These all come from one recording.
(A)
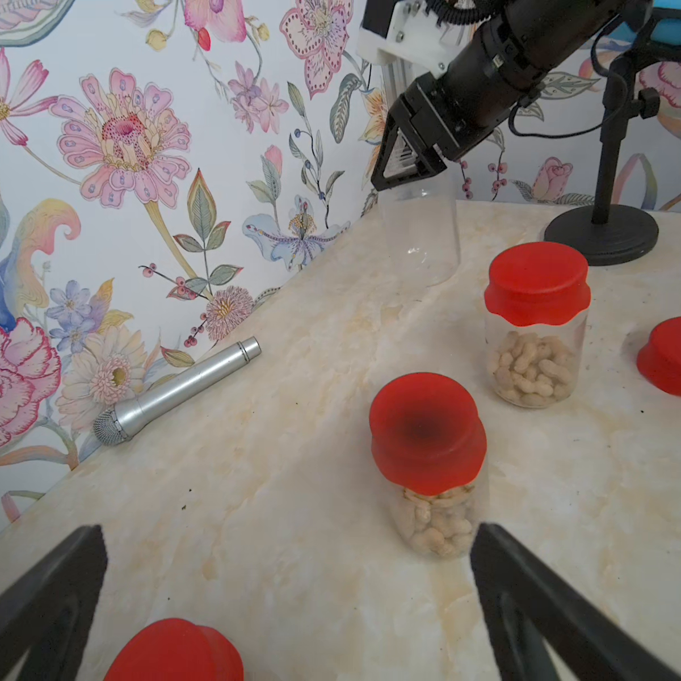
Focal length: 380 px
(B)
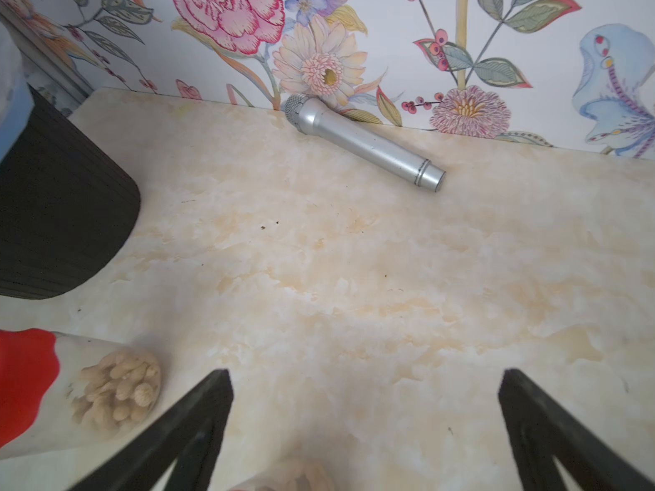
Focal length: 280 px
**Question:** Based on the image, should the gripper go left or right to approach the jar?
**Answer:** Left.

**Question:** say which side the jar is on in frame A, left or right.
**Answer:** Right.

